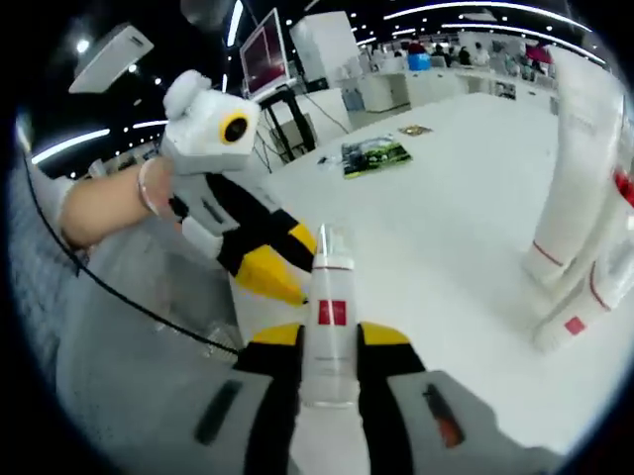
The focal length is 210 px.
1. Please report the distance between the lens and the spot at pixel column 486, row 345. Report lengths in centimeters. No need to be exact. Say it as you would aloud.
ten centimetres
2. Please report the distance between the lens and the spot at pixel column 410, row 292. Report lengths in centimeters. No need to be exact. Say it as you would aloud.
thirteen centimetres
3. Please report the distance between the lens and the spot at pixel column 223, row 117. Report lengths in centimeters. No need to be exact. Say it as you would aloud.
ten centimetres
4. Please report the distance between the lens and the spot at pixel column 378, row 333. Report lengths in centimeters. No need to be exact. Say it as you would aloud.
nine centimetres
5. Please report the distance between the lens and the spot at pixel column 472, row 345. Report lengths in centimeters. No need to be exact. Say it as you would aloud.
eleven centimetres
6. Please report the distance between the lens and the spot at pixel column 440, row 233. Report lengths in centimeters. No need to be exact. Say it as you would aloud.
sixteen centimetres
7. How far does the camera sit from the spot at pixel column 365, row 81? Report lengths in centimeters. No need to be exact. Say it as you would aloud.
two hundred eight centimetres
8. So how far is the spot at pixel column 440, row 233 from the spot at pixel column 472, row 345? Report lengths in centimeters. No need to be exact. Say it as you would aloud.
ten centimetres
